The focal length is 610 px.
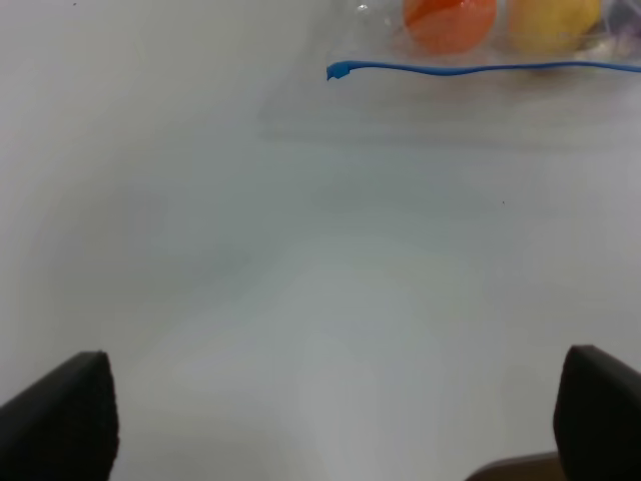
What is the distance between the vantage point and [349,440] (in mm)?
365

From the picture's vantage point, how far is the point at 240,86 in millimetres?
452

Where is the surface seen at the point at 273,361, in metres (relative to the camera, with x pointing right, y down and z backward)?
(-0.028, 0.078, -0.382)

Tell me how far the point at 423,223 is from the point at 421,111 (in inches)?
3.49

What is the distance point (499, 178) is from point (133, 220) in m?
0.253

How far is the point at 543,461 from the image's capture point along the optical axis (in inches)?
14.20

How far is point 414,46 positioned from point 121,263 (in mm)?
266

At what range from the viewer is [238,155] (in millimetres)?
432

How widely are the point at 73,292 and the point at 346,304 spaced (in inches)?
6.97

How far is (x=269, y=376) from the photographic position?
1.241 feet

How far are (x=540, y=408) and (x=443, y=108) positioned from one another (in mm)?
216

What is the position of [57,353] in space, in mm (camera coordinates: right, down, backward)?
(-164, 73, -385)

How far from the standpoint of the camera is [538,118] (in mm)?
443

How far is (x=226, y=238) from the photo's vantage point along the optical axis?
411 mm

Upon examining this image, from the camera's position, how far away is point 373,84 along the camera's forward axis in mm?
454

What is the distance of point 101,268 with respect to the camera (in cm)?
40.4

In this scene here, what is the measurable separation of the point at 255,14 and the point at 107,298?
241mm

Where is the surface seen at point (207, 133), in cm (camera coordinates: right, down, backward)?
(-8.0, -7.4, -43.8)
